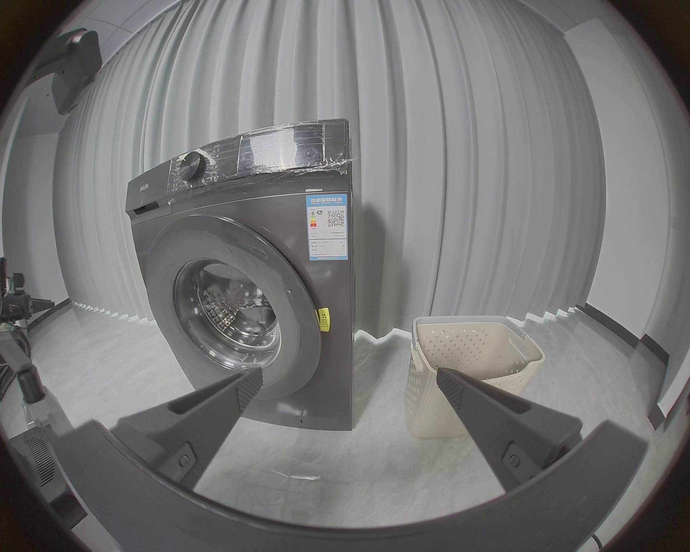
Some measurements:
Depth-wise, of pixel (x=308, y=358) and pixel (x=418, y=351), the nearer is pixel (x=308, y=358).
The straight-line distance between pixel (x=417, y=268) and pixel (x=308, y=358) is 28 inches.
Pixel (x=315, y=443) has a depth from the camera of 19 inches.
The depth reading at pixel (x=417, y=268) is 36 inches.
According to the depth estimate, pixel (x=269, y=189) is 11 inches from the camera.
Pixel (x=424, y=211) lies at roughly 32 inches from the camera.
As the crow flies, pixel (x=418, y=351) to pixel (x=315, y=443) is 18 inches.
